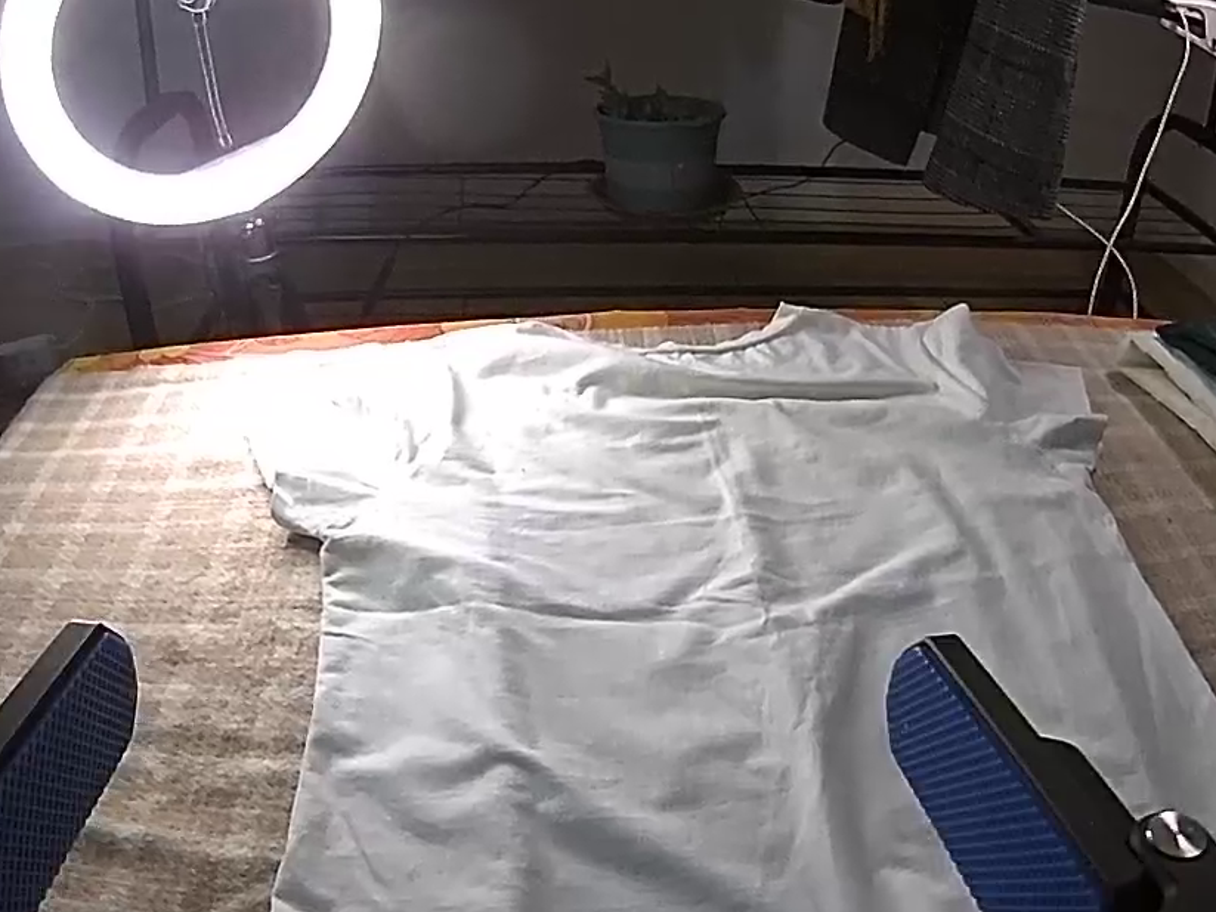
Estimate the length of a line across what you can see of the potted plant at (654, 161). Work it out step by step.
Real span ≈ 13.8 cm
Endpoints: (652, 213), (657, 90)
Span in pixels = √((657 - 652)² + (213 - 90)²) = 123 px
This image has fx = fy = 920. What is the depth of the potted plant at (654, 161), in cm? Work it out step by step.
Distance from the camera = focal length × real span / span in pixels = 920 × 13.8 / 123 = 103.2 cm
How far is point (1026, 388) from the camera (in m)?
0.531
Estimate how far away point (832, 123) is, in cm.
111.3
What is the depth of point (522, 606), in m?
0.392
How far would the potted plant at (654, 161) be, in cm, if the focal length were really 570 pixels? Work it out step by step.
Distance from the camera = focal length × real span / span in pixels = 570 × 13.8 / 123 = 64.0 cm
